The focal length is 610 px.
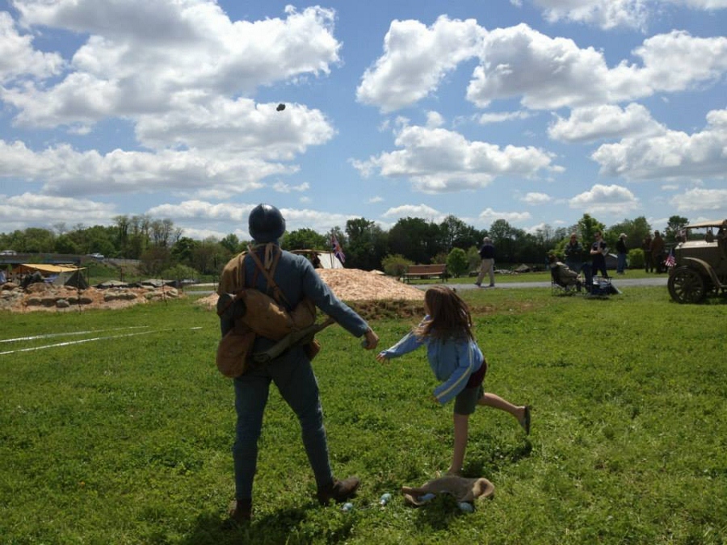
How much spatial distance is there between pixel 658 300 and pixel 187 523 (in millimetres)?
12246

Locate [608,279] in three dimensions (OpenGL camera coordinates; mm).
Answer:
(6580, -195, -16250)

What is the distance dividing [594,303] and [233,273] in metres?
11.0

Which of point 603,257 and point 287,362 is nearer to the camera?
point 287,362

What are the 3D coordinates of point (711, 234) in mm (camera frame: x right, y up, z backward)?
(7907, 863, -13766)

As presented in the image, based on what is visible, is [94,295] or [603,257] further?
[94,295]

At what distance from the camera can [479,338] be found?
406 inches

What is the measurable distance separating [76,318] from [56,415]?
46.7ft

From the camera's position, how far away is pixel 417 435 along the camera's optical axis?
553cm

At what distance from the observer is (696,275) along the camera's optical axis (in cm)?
1269

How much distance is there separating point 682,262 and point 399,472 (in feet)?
36.1

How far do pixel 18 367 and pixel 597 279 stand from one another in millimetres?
12714

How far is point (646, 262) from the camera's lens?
1056 inches

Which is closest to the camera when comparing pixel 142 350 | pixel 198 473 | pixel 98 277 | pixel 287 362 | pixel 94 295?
pixel 287 362

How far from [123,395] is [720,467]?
632cm

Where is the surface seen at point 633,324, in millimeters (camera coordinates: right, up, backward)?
(4379, -838, -9812)

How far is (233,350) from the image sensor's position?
152 inches

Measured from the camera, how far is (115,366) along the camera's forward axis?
9.27 m

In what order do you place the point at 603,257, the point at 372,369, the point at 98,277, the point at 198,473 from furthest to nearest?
the point at 98,277, the point at 603,257, the point at 372,369, the point at 198,473

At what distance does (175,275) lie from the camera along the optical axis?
55469 mm

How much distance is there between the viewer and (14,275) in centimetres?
4422

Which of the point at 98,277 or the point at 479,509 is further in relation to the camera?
the point at 98,277

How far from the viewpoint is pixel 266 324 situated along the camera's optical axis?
3850 millimetres
